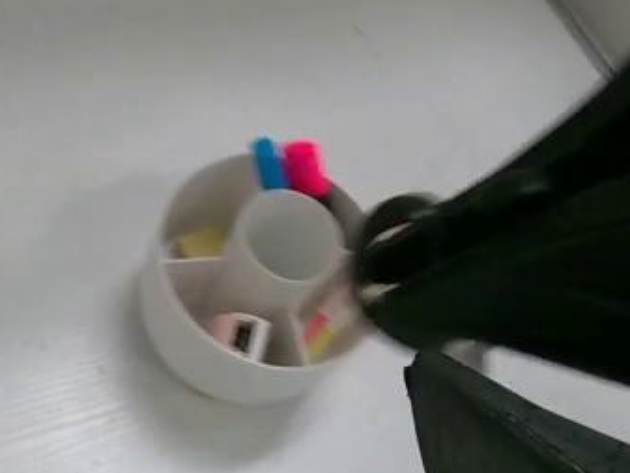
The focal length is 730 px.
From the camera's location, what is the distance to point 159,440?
0.453m

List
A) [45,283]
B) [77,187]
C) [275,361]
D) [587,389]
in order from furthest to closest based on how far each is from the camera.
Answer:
[587,389] → [77,187] → [45,283] → [275,361]

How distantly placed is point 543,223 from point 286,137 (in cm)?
44.8

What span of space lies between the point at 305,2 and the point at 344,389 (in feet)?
1.263

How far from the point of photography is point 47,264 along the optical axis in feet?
1.584

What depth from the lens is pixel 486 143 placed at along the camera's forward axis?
0.710 meters

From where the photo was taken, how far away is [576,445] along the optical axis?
96 millimetres

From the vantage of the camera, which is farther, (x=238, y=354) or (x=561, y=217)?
(x=238, y=354)

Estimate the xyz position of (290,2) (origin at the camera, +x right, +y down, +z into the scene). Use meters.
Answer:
(-0.025, -0.220, 0.709)

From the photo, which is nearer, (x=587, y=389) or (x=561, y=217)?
(x=561, y=217)

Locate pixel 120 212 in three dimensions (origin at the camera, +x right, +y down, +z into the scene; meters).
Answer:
(-0.143, -0.018, 0.526)

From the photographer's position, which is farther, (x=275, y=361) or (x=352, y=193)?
(x=352, y=193)

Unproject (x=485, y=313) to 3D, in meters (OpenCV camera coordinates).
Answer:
(0.044, 0.021, 0.200)

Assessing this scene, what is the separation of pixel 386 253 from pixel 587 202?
5.1cm

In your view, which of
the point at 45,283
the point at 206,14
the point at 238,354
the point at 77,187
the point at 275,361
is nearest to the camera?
the point at 238,354

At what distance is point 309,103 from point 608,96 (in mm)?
469

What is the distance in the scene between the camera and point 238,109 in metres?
0.617

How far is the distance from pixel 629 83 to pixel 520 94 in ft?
1.950

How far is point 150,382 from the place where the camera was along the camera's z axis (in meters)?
0.470

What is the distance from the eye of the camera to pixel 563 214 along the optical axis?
0.186m

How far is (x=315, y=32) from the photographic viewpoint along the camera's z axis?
700 mm

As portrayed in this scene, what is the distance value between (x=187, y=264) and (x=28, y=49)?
10.69 inches

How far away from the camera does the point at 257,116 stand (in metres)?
0.621
